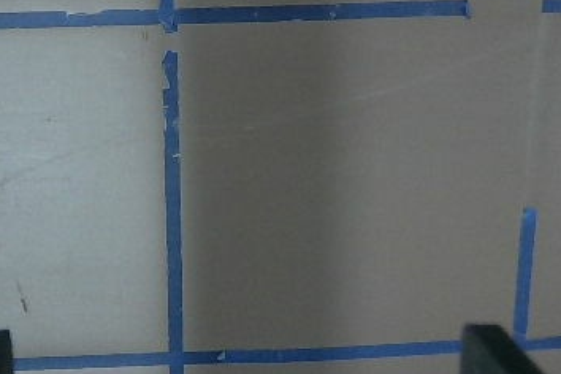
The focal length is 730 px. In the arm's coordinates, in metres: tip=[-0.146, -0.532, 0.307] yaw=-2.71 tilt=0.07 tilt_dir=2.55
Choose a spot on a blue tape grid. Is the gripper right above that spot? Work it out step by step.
Blue tape grid: pixel (171, 171)
Spot straight below the gripper: (181, 87)
Gap right in the picture: about -0.007 m
Gap up in the picture: about -0.056 m
Picture right, in the arm's axes = (cos(yaw), sin(yaw)) = (cos(-2.71), sin(-2.71)) = (-0.908, -0.418)
Picture up, in the arm's axes = (-sin(yaw), cos(yaw)) = (0.418, -0.908)
Move = gap right * picture right + gap up * picture up = -0.007 * (-0.908, -0.418) + (-0.056) * (0.418, -0.908) = (-0.017, 0.054) m
Goal = tip + move = (-0.146, -0.532) + (-0.017, 0.054) = (-0.163, -0.478) m
Length of the move = sqrt((-0.017)^2 + 0.054^2) = 0.057 m
Lined up (within 0.02 m)? 0.057 >= 0.02, so no
